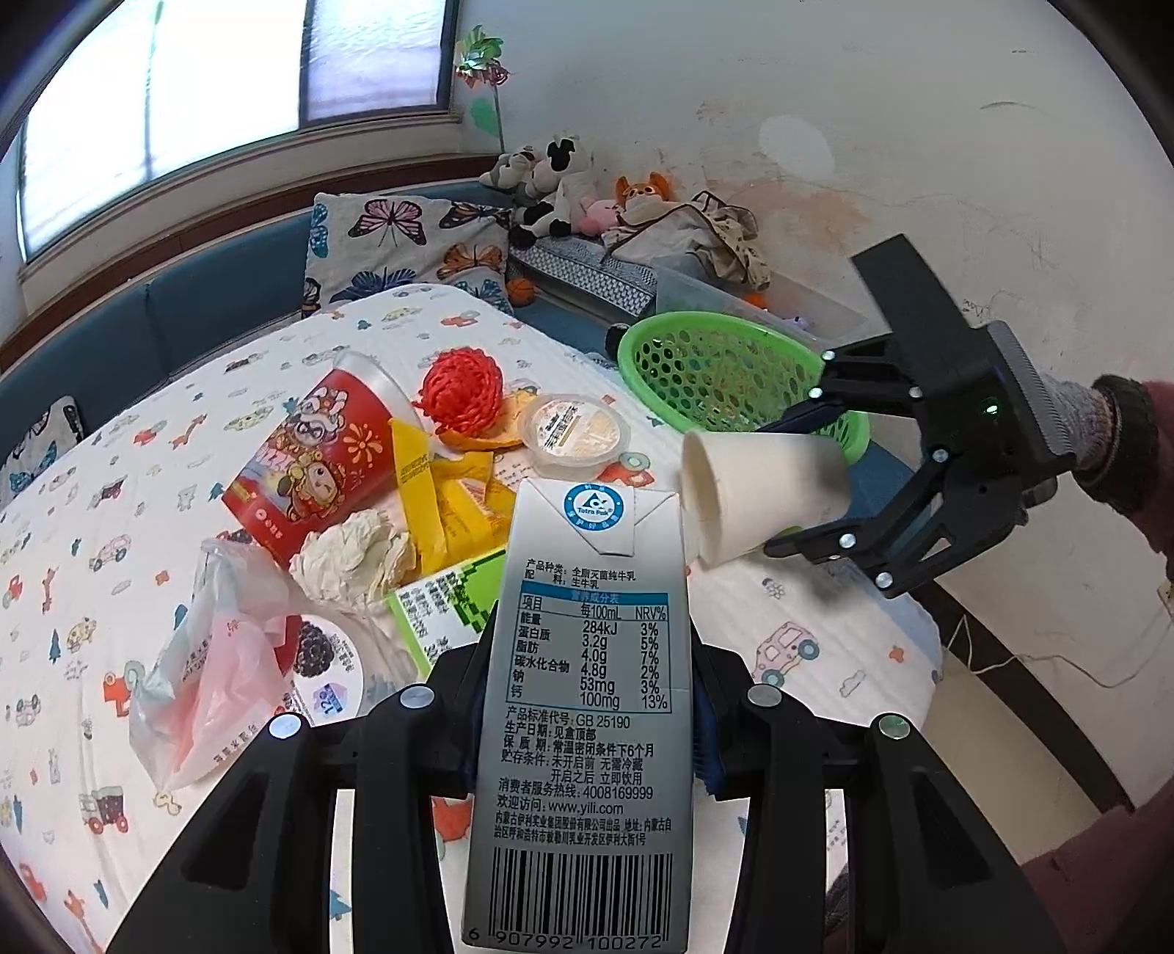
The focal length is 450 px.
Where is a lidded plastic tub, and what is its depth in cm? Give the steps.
Pixel: (571, 433)
Opposite edges: (519, 437), (629, 437)
Size in pixels = 629 - 519 = 110 px
Real size ≈ 6.9 cm
Distance = focal length × real size / size in pixels = 450 × 6.9 / 110 = 28.2 cm
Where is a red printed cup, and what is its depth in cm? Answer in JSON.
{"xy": [322, 455], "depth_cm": 21.0}
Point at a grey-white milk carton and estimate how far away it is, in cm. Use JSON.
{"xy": [588, 697], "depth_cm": 8.8}
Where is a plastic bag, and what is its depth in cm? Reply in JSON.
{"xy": [212, 660], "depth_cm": 14.0}
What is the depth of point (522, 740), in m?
0.082
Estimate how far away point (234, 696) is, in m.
0.136
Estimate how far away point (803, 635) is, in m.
0.229
